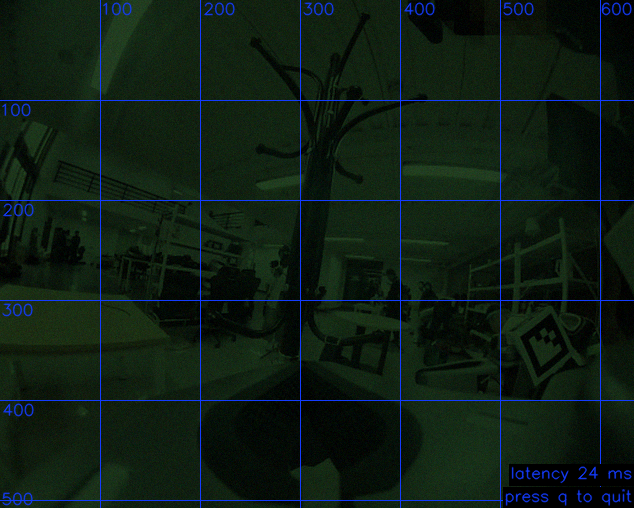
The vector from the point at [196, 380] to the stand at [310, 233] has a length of 1.9 m.
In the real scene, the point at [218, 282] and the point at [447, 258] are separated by 6.0 m, point to point.
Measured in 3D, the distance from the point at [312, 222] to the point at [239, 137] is 2.7 m.
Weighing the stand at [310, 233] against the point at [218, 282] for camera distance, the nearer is the stand at [310, 233].
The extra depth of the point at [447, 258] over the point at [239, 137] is 2.8 m.
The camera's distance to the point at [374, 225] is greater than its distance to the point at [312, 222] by 4.6 m.
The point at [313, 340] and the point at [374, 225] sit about 3.3 m from each other.
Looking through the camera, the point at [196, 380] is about 1.3 m away.
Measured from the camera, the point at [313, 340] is 3.2 m away.
